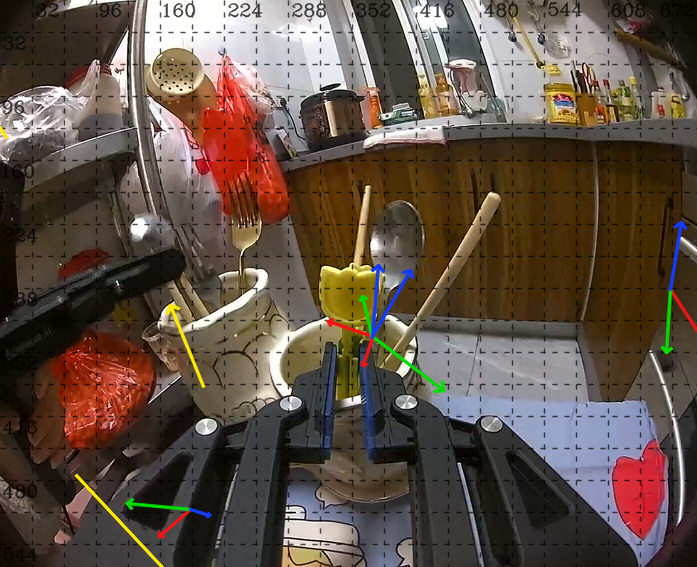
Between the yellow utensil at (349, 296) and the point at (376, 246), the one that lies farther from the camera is the point at (376, 246).
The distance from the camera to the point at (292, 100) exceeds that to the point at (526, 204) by 395mm.
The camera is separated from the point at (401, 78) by 1214mm.
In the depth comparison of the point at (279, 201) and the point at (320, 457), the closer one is the point at (320, 457).
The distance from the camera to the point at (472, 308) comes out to 957mm.
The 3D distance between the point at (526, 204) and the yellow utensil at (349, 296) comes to 846mm.
